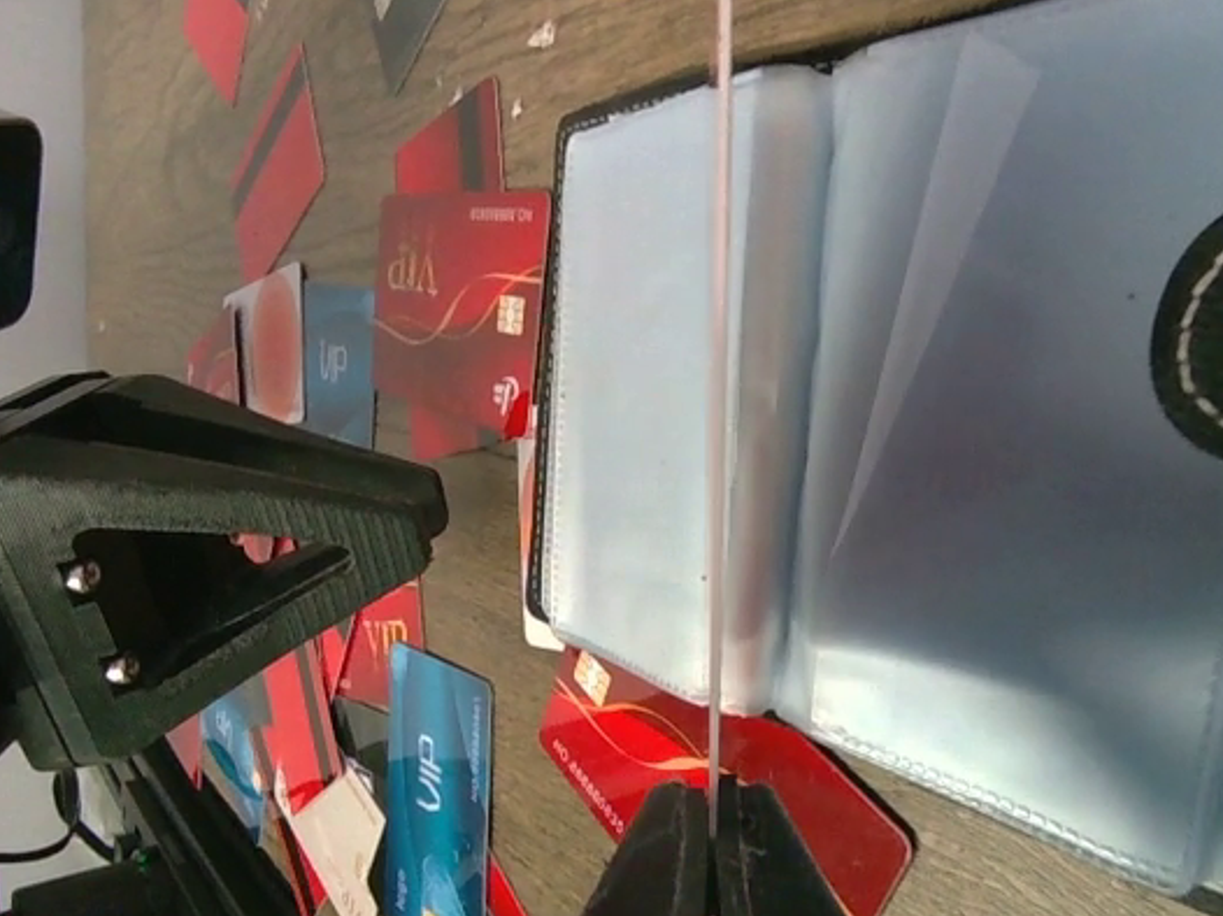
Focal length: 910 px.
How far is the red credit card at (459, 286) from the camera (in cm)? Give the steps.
True size ~ 5.6 cm
Opposite edges: (451, 422), (466, 195)
Size in pixels = sqrt((466 - 451)**2 + (422 - 195)**2) = 227 px
Distance from the camera = focal length * true size / size in pixels = 910 * 5.6 / 227 = 22.4 cm
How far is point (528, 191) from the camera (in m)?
0.20
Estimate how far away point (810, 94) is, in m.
0.13
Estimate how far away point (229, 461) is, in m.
0.20
